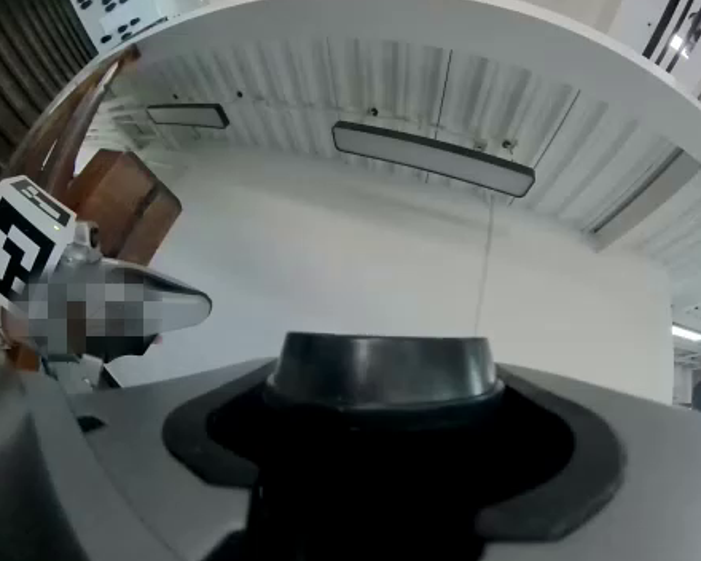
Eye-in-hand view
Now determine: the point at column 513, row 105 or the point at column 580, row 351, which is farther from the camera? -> the point at column 580, row 351
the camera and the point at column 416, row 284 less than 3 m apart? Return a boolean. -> true
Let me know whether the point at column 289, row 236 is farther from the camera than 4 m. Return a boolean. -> false
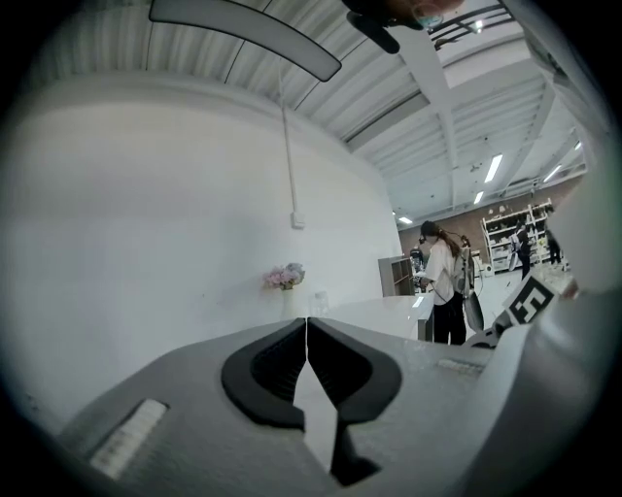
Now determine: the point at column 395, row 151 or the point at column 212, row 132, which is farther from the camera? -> the point at column 395, row 151
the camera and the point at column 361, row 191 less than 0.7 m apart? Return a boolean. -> false
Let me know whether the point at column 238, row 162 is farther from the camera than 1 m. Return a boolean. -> false
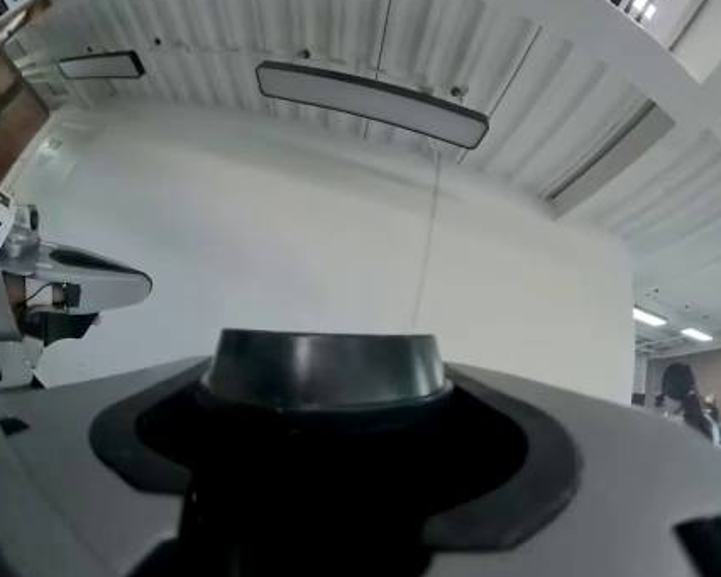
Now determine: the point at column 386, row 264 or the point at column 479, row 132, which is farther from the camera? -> the point at column 386, row 264
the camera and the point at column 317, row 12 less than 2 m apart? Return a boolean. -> true
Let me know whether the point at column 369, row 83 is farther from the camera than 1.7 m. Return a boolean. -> false
